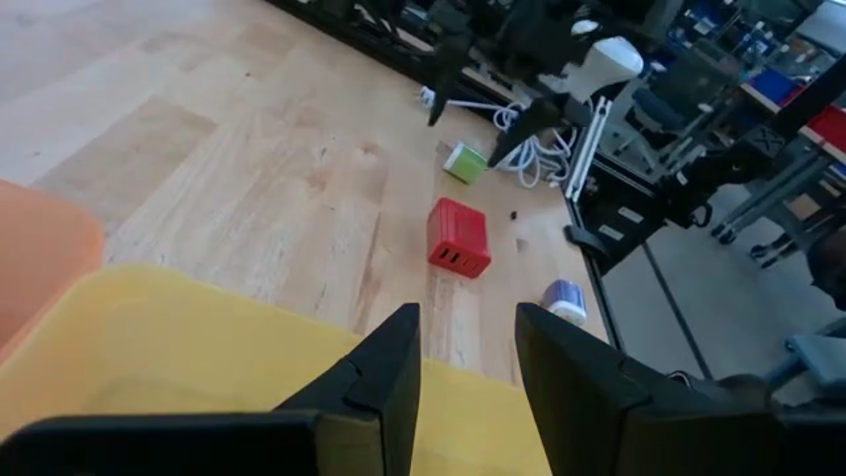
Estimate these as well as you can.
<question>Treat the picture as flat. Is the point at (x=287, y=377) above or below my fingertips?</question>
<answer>Below</answer>
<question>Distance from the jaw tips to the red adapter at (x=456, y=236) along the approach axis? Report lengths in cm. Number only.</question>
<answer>22</answer>
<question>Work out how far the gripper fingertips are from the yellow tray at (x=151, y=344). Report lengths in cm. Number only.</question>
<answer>14</answer>
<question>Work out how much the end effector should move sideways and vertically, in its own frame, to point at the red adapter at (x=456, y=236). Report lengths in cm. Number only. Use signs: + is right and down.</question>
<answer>[1, 5]</answer>
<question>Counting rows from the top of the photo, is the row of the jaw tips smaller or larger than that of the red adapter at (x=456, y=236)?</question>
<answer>Larger</answer>
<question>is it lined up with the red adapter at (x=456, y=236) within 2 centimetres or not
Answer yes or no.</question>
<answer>No</answer>
